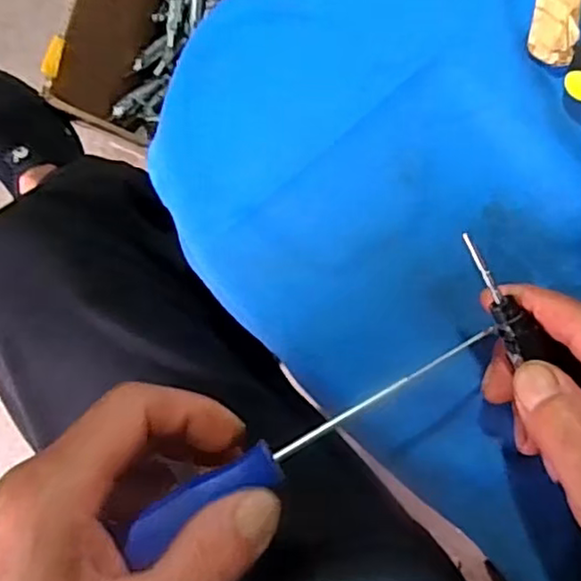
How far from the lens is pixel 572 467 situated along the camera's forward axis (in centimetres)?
23.4

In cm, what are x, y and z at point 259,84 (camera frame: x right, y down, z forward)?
(-1.3, -9.8, 32.1)

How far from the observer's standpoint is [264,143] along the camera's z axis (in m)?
0.32

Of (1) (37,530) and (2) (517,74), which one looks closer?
(1) (37,530)

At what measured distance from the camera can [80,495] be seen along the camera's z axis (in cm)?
21.8

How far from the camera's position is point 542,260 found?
1.009 feet

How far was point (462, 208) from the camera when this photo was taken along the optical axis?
311mm

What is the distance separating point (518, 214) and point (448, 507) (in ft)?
0.49

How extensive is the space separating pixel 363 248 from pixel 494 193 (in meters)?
0.07

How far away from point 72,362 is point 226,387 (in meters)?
0.08

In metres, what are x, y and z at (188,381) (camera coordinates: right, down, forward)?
(-0.054, 0.051, 0.367)

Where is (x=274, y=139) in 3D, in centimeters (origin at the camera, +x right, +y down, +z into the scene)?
(-0.7, -7.2, 32.1)

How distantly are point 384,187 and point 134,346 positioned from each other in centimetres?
15.5

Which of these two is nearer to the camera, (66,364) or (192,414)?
(192,414)

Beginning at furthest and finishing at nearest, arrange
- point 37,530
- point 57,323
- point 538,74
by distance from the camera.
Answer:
point 57,323
point 538,74
point 37,530

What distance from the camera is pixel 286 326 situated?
318 millimetres

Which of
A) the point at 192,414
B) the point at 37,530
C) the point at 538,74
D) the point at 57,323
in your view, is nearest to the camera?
the point at 37,530

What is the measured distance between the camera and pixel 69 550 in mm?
212

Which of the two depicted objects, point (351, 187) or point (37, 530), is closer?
point (37, 530)

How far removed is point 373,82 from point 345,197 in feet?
0.19

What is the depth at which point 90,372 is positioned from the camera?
1.140 ft

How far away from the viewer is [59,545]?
211 mm

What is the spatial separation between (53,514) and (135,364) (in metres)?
0.15
